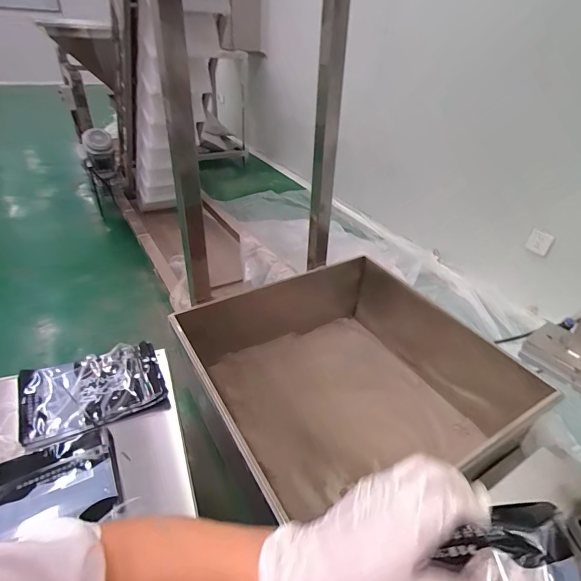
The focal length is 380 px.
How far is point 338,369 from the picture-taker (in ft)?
4.24

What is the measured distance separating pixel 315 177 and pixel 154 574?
112.4cm

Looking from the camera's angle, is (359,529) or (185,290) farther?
(185,290)

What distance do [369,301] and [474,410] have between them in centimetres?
51.6

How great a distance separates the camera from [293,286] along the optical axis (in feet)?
4.03

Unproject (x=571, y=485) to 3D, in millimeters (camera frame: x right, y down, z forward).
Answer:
(447, 310, 601)

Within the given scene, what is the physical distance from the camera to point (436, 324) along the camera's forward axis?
122.2 cm

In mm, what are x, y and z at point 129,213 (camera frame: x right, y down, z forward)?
(-963, -462, 2255)

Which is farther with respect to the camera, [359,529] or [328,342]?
[328,342]

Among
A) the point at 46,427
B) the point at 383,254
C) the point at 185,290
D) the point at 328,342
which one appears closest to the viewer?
the point at 46,427

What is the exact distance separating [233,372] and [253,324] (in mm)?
173

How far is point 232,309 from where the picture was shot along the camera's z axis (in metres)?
1.17

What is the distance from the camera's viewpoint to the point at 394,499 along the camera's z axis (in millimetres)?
245

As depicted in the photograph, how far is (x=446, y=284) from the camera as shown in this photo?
187.5 cm

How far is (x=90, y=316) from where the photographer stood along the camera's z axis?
1.69 meters

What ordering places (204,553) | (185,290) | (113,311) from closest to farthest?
1. (204,553)
2. (185,290)
3. (113,311)

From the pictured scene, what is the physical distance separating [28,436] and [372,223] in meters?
2.42

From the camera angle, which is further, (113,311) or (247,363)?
(113,311)

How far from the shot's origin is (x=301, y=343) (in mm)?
1351

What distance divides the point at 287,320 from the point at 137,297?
82.6 centimetres

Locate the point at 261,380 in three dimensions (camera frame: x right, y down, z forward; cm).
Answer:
(-9.5, 30.1, 125.7)

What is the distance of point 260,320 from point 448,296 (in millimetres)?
1037

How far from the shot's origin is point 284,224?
88.23 inches
